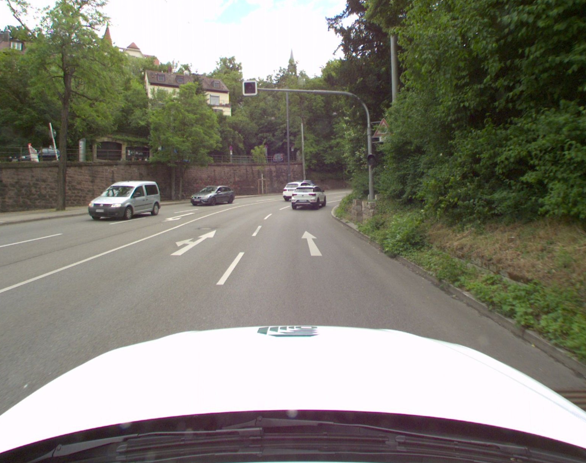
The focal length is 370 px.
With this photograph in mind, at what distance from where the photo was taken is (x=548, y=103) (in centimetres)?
566

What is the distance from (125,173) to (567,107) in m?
30.1

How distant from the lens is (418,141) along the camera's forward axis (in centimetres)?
1045

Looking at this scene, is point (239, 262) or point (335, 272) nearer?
point (335, 272)

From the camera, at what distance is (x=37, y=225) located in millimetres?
14119

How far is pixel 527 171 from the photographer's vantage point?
5.64 metres

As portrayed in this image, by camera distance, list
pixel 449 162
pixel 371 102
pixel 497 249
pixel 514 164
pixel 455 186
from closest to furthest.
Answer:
pixel 497 249 < pixel 514 164 < pixel 455 186 < pixel 449 162 < pixel 371 102

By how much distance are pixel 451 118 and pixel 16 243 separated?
1149 cm

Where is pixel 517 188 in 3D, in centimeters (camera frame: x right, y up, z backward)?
(382, 74, -636)

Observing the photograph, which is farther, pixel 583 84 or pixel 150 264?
pixel 150 264

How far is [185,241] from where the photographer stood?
10.7 meters

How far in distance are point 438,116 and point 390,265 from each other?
3.42 m

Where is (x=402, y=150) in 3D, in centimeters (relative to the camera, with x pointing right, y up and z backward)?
(339, 251, -1137)

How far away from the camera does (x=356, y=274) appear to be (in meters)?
6.77

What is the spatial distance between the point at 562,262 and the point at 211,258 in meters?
6.31

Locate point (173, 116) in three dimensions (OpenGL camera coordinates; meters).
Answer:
(-11.06, 10.45, -32.38)

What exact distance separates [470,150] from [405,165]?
3701 mm

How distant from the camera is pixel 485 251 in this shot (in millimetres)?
5868

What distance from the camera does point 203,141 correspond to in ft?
104

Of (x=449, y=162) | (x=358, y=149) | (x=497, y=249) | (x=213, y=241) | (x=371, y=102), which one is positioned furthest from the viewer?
(x=358, y=149)

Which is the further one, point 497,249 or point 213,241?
point 213,241

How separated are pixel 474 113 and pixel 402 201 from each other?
16.1 feet

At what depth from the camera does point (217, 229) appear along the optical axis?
13627mm
